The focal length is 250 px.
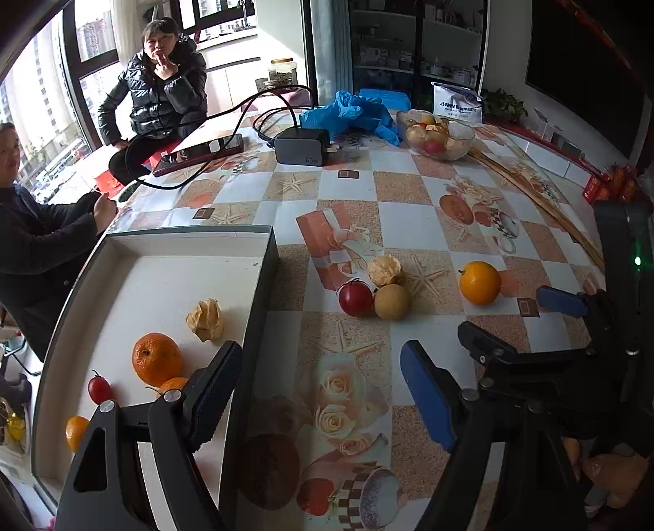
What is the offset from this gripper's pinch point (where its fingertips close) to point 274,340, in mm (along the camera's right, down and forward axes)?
(-32, 8, 40)

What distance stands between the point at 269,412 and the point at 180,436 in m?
0.09

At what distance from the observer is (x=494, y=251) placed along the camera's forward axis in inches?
8.24

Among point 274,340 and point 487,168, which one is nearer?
point 274,340

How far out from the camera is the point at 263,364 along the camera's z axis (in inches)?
6.29

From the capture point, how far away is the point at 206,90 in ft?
3.96

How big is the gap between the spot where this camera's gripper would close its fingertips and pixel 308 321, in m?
0.05

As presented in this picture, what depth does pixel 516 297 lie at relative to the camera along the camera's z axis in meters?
0.18

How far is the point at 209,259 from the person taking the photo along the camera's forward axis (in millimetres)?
216

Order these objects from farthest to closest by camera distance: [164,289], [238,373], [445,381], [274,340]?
[164,289] > [274,340] > [238,373] > [445,381]

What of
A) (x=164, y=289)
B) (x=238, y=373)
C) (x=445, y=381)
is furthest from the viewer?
(x=164, y=289)

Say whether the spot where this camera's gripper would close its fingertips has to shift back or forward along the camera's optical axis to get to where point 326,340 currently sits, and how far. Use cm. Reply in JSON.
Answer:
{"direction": "forward", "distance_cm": 3.8}

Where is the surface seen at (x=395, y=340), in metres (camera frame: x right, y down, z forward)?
(0.052, 0.043, 0.166)

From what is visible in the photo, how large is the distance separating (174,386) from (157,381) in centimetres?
2.3

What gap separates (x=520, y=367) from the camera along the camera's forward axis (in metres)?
0.09

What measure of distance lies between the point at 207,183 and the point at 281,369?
0.894 feet

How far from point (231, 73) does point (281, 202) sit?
158.3 cm

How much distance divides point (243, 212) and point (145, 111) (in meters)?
1.22

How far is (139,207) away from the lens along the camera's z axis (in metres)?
0.28

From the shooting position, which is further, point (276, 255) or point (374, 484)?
point (276, 255)

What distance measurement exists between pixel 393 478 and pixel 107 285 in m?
0.31

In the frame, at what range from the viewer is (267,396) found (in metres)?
0.15

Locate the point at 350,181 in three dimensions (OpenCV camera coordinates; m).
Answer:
(0.034, -0.114, 0.278)

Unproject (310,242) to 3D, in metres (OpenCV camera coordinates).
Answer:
(-0.010, -0.033, 0.223)

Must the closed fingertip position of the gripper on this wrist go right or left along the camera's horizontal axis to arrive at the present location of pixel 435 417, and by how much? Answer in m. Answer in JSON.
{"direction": "right", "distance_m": 0.040}

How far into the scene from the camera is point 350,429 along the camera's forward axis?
0.434 feet

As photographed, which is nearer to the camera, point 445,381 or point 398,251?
point 445,381
